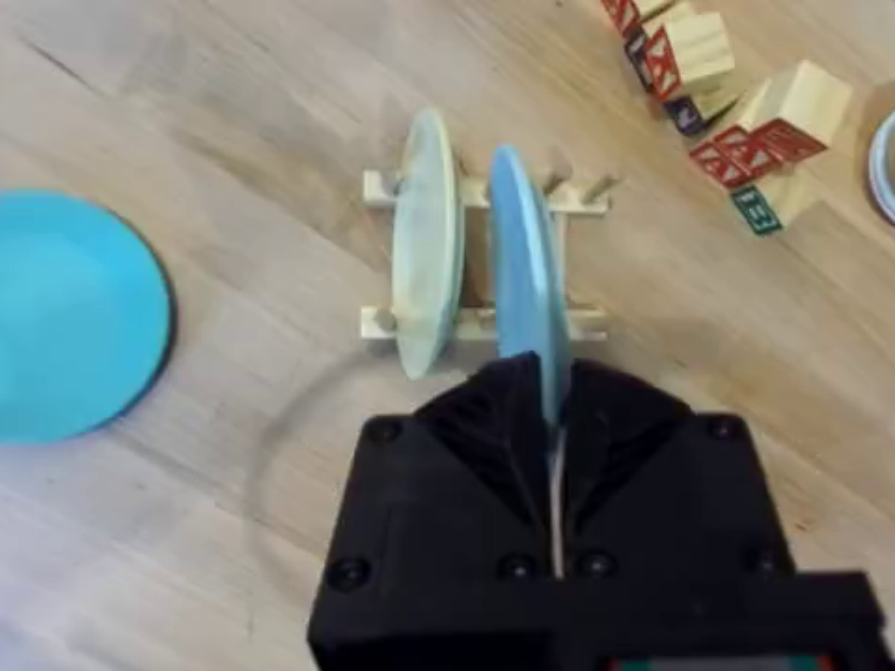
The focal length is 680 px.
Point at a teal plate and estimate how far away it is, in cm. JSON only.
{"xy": [58, 299], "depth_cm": 31.5}
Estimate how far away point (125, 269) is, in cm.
32.0
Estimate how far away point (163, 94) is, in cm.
33.0
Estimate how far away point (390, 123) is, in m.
0.35
